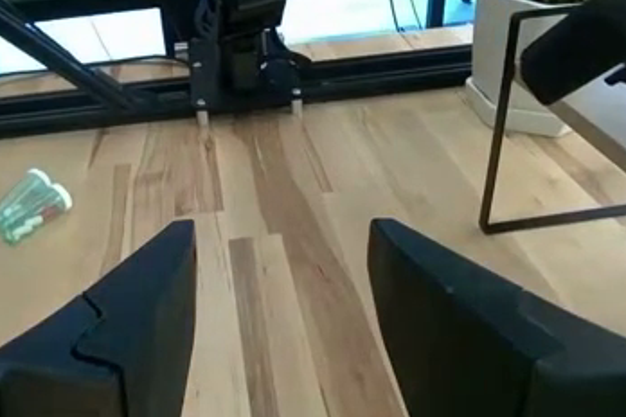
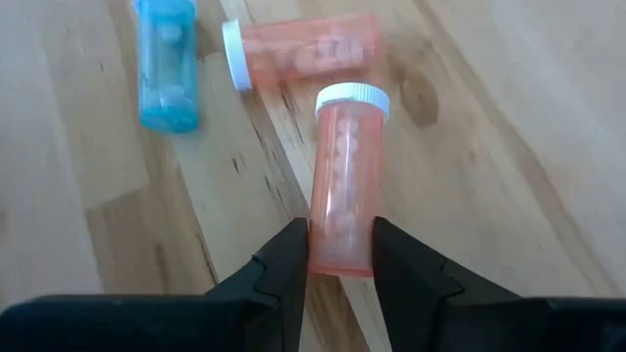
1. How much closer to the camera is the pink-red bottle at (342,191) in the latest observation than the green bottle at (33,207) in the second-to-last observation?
41.3 centimeters
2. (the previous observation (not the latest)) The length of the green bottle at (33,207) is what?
approx. 6.7 centimeters
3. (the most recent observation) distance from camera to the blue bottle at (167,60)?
approx. 13.4 centimeters
